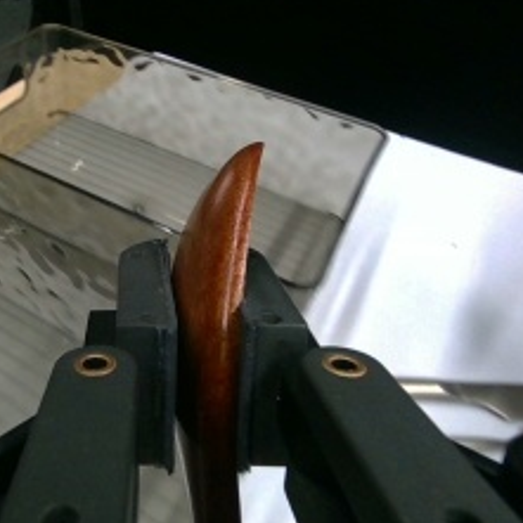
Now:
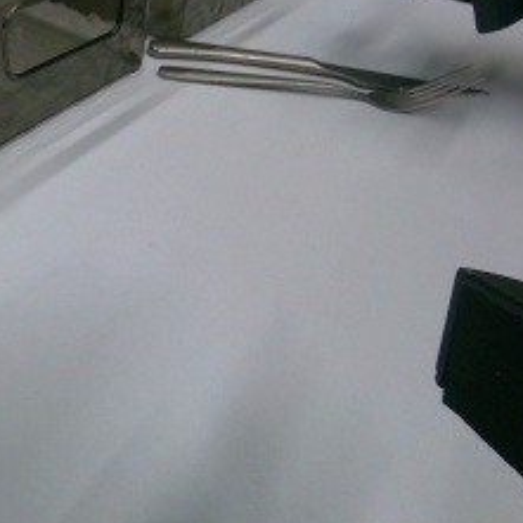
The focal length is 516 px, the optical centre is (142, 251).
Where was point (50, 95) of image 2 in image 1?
out of view
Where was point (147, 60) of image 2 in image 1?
hidden
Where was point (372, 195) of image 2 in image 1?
out of view
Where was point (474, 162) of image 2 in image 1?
out of view
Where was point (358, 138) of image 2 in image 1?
out of view
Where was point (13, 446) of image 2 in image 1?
out of view
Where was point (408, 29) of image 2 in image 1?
[521, 259]
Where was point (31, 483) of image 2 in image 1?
out of view
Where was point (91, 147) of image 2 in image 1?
out of view
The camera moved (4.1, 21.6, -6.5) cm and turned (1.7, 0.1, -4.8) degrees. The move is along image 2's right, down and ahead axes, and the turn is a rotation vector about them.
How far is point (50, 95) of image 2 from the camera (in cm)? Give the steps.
Same point in image 1: out of view, so can't triangulate
Depth ≈ 25.4 cm
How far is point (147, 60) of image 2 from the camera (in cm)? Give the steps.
Same point in image 1: hidden, so can't triangulate
Depth ≈ 32.4 cm
